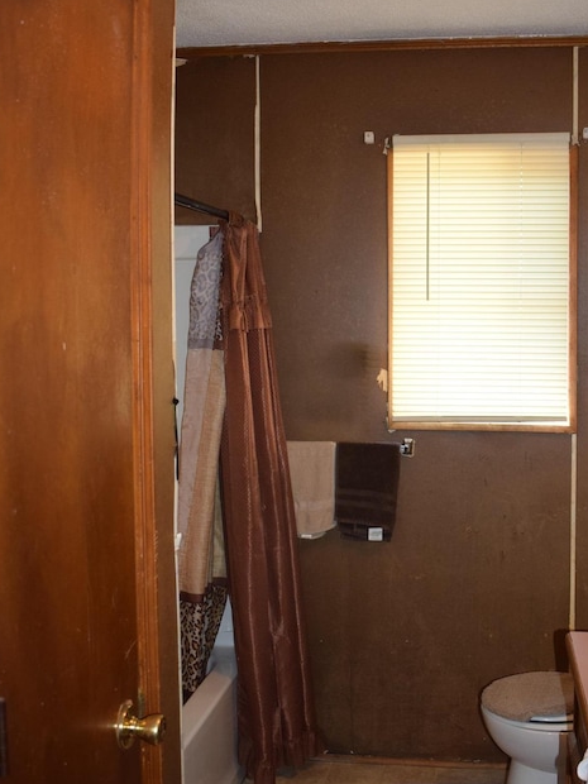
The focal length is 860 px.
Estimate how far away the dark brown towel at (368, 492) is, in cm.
315.8
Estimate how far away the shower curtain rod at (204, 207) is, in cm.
266.7
